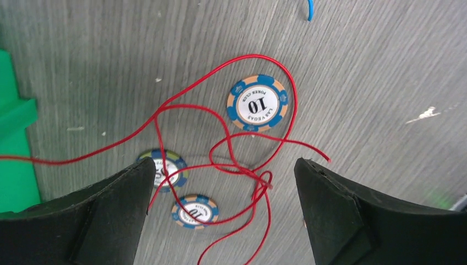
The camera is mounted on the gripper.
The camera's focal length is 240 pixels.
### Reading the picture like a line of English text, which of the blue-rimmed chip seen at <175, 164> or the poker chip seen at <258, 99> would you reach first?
the blue-rimmed chip

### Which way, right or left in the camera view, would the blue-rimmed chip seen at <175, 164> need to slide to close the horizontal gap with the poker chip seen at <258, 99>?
right

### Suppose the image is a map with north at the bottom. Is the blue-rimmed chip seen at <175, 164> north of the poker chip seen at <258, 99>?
yes

